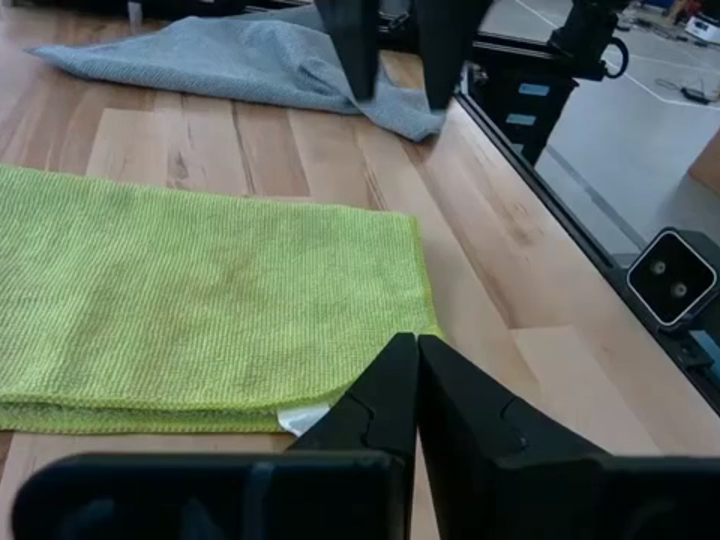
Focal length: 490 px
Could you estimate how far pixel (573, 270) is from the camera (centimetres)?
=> 31.6cm
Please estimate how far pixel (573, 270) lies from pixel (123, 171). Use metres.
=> 0.293m
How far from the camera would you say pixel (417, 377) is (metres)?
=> 0.082m
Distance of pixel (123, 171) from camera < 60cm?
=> yes
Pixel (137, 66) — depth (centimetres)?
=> 38.4cm
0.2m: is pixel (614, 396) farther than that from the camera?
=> yes
